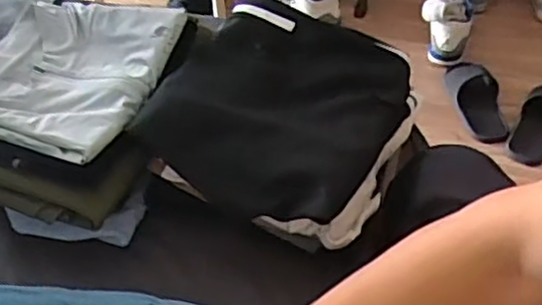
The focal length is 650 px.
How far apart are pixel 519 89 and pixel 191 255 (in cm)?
111.0

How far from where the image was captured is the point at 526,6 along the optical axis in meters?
1.819

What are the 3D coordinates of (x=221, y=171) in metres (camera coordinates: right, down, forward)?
(-0.051, 0.020, 0.674)

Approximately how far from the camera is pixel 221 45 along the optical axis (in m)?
0.798

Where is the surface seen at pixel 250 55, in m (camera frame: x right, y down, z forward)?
(-0.025, -0.118, 0.789)

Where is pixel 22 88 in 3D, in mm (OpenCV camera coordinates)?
(-303, -78, 782)

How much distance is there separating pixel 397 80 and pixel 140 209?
1.127 feet

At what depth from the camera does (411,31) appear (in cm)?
179.8

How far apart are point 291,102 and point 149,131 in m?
0.170

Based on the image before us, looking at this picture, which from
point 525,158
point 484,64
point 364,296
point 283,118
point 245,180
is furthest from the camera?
point 484,64

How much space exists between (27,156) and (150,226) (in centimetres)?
16.8

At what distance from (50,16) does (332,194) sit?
48.4cm

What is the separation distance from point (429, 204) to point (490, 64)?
106.0 cm

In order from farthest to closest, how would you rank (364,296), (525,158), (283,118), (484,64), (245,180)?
(484,64)
(525,158)
(283,118)
(245,180)
(364,296)

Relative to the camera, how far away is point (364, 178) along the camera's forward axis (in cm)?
67.9

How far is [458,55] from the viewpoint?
163.5 centimetres

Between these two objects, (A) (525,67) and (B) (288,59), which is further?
(A) (525,67)

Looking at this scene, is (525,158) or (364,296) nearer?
(364,296)

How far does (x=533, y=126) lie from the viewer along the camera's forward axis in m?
1.442

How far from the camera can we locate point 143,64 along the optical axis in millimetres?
793

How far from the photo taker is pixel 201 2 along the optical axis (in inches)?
71.20

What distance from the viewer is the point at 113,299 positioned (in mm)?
701

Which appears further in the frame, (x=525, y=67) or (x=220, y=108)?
(x=525, y=67)
